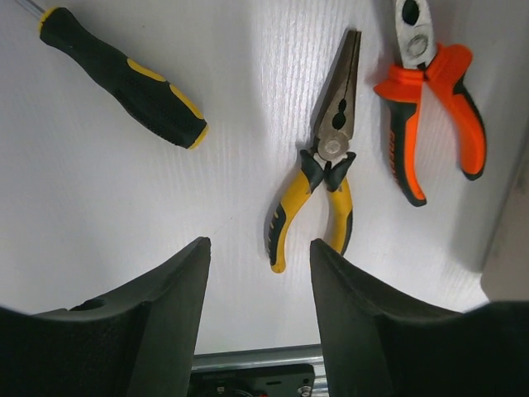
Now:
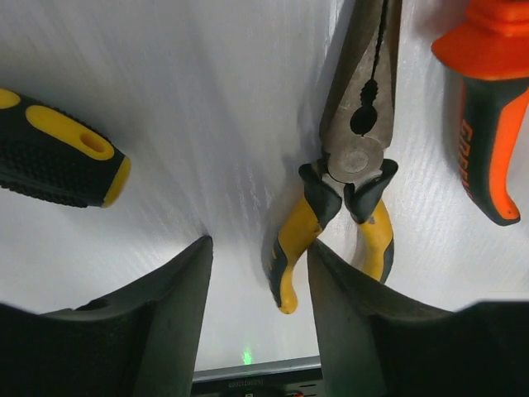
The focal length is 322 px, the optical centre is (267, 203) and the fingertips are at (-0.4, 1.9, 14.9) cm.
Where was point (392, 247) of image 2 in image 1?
[351, 216]
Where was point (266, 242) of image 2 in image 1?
[269, 205]
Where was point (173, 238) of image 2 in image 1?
[207, 189]
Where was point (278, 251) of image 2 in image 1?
[280, 211]
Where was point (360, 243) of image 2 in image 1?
[331, 210]
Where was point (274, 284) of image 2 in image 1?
[273, 241]
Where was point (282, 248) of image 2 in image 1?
[283, 207]
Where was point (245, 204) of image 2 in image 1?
[261, 172]
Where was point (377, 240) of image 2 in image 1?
[343, 207]
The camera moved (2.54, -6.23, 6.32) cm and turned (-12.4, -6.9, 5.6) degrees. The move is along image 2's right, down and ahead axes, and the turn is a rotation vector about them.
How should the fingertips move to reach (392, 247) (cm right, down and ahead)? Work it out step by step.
Match in image 1: (351, 216)
Lens distortion: small
With the camera's turn undone = (351, 216) rotated by (12.4, 6.9, -5.6) degrees = (393, 134)
Shift in y = 134 - 247 = -113 px
Pixels from centre = 134 - 203 = -69 px
Depth = (focal length * move down - pixels from centre * move ahead) / shift = (322 * (-6.23) - (-69) * 6.32) / (-113) = (-2006.06 - (-436.08)) / (-113) = -1569.98 / (-113) = 13.9 cm
Right of the camera = (x - centre x) * depth / focal length = (392 - 267) * 13.9 / 322 = 5.4 cm
Down from the camera = (y - centre y) * depth / focal length = (247 - 203) * 13.9 / 322 = 1.9 cm
From the fingertips = (right, down, depth) - fingertips = (5.4, 1.9, 13.9) - (-0.4, 1.9, 14.9) = (5.8, 0.0, -1.0) cm
Between the fingers? no
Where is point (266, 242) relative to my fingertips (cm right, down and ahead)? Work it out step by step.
Match in image 1: (269, 205)
Lens distortion: small
With the camera's turn undone = (269, 205) rotated by (12.4, 6.9, -5.6) degrees = (305, 132)
Shift in y = 132 - 242 = -110 px
Pixels from centre = 132 - 203 = -71 px
Depth = (focal length * move down - pixels from centre * move ahead) / shift = (322 * (-6.23) - (-71) * 6.32) / (-110) = (-2006.06 - (-448.72)) / (-110) = -1557.34 / (-110) = 14.2 cm
Right of the camera = (x - centre x) * depth / focal length = (266 - 267) * 14.2 / 322 = 0.0 cm
Down from the camera = (y - centre y) * depth / focal length = (242 - 203) * 14.2 / 322 = 1.7 cm
From the fingertips = (right, down, depth) - fingertips = (0.0, 1.7, 14.2) - (-0.4, 1.9, 14.9) = (0.4, -0.2, -0.7) cm
Between the fingers? yes
